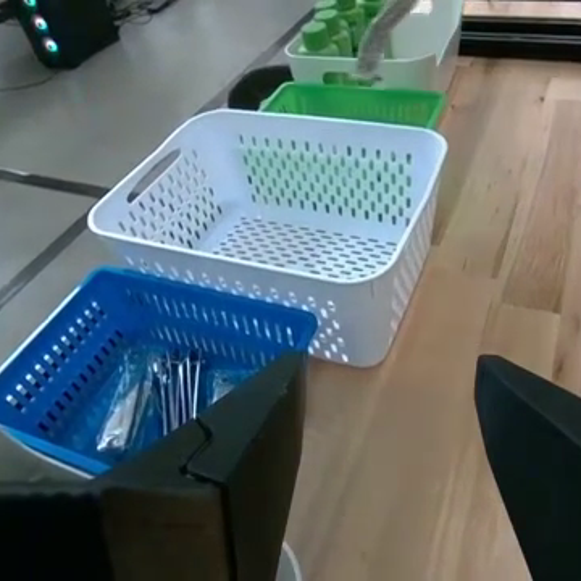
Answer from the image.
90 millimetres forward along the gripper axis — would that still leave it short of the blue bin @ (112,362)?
Yes

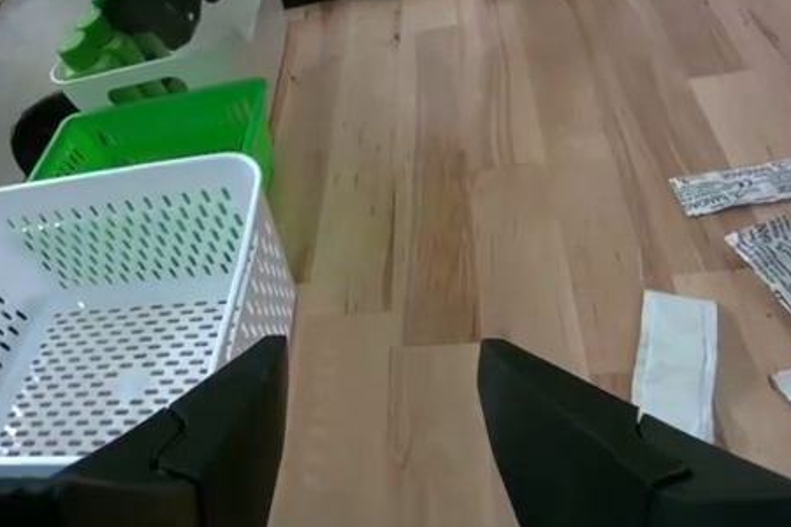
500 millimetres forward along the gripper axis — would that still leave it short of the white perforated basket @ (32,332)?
No

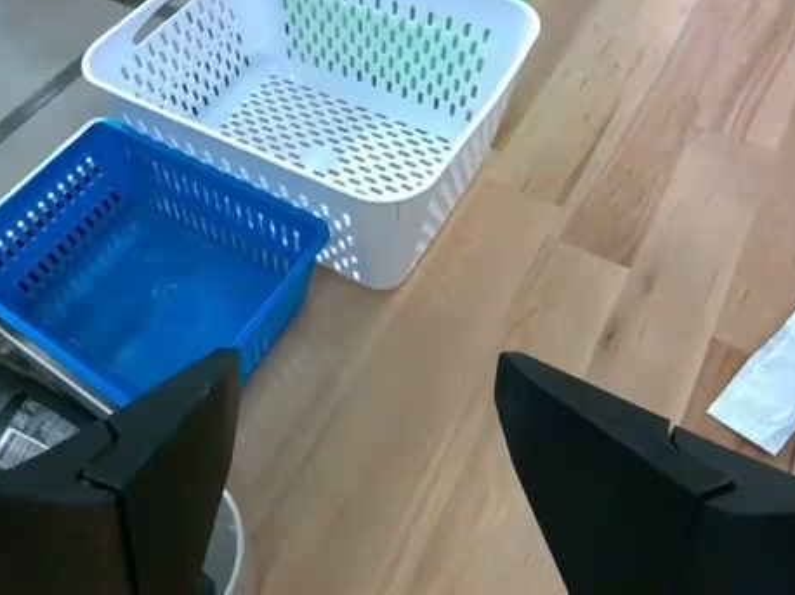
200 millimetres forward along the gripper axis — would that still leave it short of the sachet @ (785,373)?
No

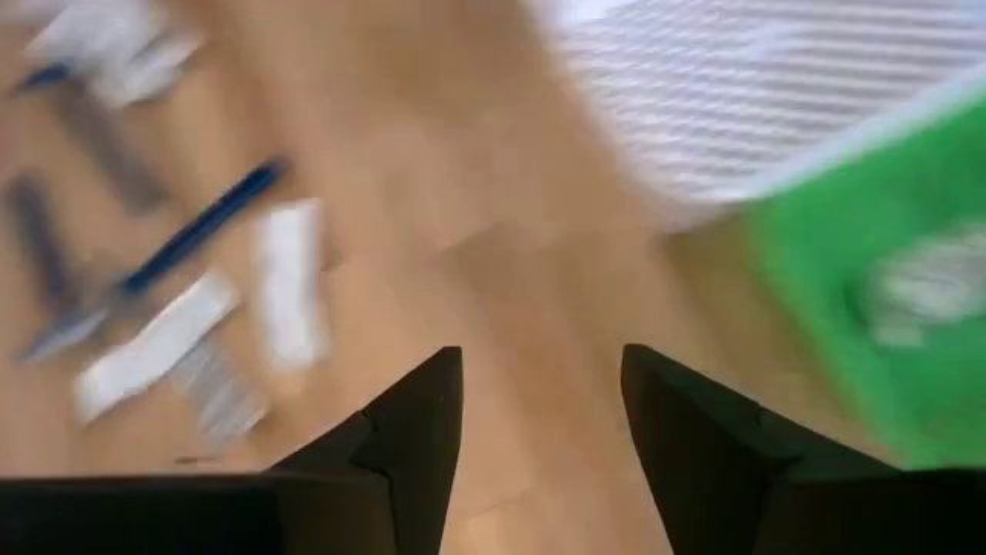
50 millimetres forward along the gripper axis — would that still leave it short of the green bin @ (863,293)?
Yes

